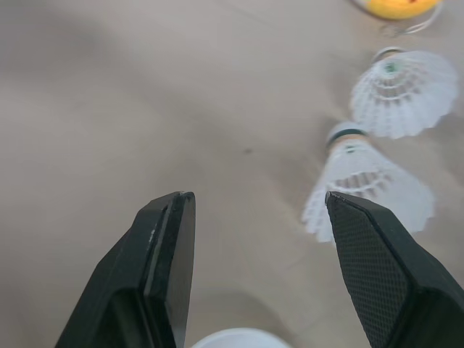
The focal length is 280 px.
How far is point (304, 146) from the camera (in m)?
0.19
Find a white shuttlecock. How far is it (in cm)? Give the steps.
Location: (402, 97)
Opposite edges: (398, 137), (410, 51)
Apparent span = √((410 − 398)² + (137 − 51)²) = 87 px
Actual span ≈ 5.7 cm
Depth = focal length × actual span / apparent span = 280 × 5.7 / 87 = 18.3 cm
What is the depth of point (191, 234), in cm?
9.4
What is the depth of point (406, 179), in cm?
17.6
